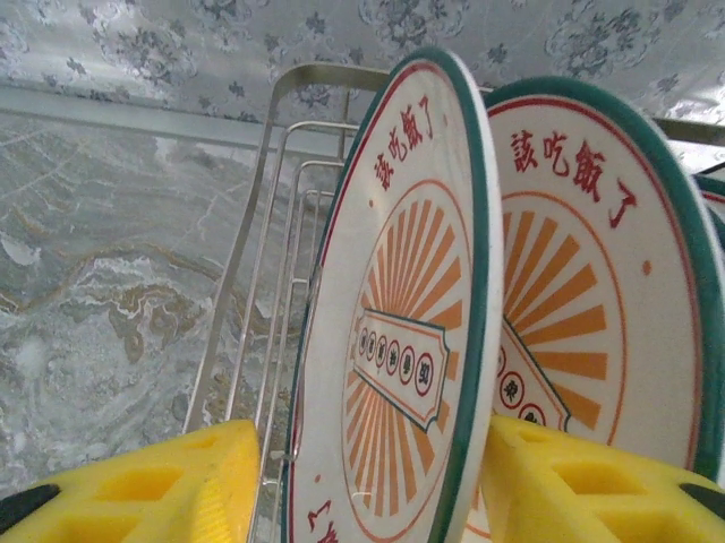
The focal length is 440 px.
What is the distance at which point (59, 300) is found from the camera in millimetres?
267

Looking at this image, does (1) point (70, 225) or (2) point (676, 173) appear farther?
(1) point (70, 225)

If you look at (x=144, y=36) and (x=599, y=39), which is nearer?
(x=599, y=39)

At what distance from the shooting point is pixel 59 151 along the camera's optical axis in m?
0.307

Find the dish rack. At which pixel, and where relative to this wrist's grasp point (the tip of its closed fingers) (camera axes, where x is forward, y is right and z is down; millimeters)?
(266, 215), offset (206, -67, -74)

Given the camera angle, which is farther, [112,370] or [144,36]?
[144,36]

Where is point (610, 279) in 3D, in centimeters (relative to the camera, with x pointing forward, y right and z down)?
(11.5, 6.4, 0.2)

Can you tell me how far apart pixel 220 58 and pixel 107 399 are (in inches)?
9.07

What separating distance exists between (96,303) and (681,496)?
294 millimetres

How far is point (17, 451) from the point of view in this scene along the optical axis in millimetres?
234

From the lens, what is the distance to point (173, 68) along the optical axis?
312 millimetres

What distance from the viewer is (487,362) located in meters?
0.074

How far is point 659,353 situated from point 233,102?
12.87 inches

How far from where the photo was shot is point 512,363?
152 mm

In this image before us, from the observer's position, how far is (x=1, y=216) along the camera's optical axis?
11.15 inches

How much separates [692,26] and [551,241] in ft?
0.707

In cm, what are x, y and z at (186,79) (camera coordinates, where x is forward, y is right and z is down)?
(32.1, -13.0, -14.1)

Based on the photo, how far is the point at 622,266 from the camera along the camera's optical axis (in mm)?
110
